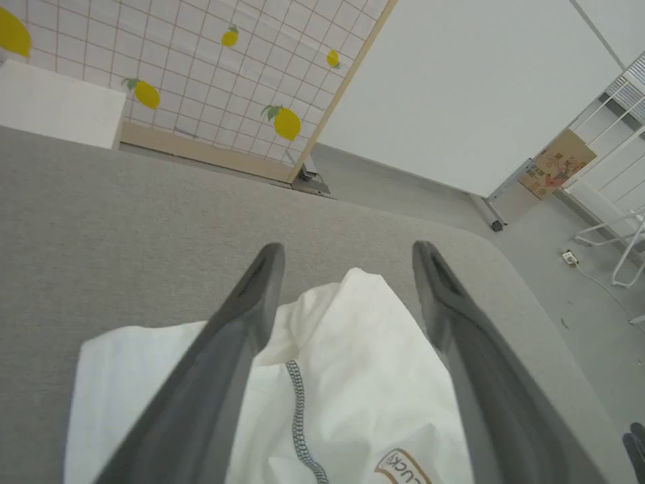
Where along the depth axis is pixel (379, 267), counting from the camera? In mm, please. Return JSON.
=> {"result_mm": 422}
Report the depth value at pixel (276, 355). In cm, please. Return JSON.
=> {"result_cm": 27.0}
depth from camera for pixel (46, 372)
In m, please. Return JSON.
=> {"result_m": 0.198}
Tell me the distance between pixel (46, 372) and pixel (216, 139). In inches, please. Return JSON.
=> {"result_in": 30.7}
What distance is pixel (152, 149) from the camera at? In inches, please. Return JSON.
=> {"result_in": 33.7}
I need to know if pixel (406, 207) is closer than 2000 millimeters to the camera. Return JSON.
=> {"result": true}
